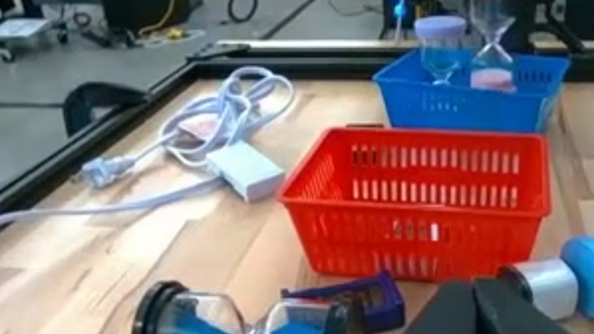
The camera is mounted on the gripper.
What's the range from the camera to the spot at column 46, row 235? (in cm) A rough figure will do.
48
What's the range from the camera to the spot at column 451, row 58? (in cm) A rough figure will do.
55
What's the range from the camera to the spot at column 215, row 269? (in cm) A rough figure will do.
42
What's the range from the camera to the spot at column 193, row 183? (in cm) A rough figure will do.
53
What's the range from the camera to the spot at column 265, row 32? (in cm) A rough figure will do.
436
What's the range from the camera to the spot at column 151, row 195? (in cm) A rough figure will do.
52
